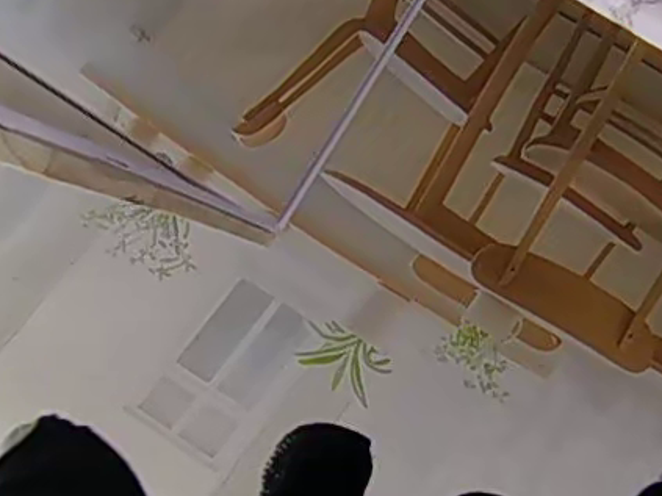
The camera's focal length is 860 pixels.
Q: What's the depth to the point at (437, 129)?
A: around 0.794 m
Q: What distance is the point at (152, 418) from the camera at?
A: around 0.696 m
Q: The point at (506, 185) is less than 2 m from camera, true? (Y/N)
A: Y
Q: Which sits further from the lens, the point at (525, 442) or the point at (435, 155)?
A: the point at (435, 155)
